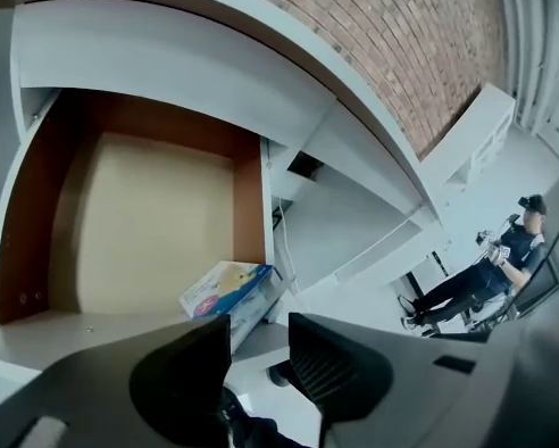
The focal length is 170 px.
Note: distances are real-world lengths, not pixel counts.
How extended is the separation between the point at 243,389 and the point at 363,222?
0.689 meters

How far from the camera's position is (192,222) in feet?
0.782

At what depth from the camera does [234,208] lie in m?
0.277

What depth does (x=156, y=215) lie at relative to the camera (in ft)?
0.684

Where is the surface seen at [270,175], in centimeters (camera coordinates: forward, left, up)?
(23.6, 1.1, 6.8)

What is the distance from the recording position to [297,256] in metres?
0.881

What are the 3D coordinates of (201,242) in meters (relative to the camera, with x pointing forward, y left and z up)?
(0.241, 0.117, -0.028)

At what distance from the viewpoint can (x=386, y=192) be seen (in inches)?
13.22

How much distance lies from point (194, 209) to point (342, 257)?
0.614 metres

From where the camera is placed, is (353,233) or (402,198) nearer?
(402,198)

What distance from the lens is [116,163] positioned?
7.11 inches

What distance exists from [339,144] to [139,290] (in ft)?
1.059

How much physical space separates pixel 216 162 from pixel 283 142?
0.148 meters

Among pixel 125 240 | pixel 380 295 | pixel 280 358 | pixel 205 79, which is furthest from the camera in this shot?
pixel 380 295

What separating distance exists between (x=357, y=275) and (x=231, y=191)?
0.932m

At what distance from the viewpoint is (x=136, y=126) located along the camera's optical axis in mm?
177

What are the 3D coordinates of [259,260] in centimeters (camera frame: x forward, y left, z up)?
(20.8, 2.4, -4.6)

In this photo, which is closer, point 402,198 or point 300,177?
point 402,198

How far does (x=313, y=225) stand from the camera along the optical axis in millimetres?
822

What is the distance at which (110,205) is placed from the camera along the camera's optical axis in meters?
0.171

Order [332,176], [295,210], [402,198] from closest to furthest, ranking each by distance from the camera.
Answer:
[402,198] → [332,176] → [295,210]

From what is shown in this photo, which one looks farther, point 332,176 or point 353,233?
point 332,176

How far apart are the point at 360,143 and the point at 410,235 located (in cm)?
74.7
